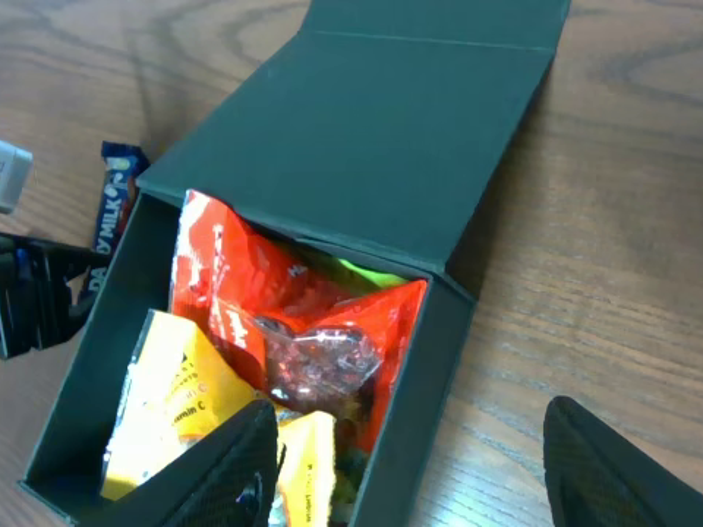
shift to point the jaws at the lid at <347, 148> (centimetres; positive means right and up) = -3.3, +1.7
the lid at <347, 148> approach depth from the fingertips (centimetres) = 19.9
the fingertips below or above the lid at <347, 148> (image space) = below
